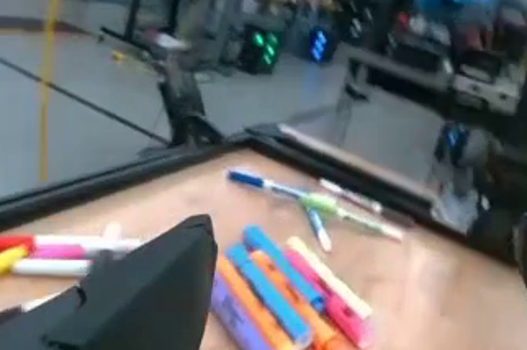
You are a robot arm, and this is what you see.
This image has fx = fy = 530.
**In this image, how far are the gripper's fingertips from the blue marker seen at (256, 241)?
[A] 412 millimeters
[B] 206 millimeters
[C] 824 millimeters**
[A]

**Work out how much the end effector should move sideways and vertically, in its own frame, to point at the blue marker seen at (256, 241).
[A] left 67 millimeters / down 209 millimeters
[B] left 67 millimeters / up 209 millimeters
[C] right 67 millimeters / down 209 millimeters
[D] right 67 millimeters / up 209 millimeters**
[A]

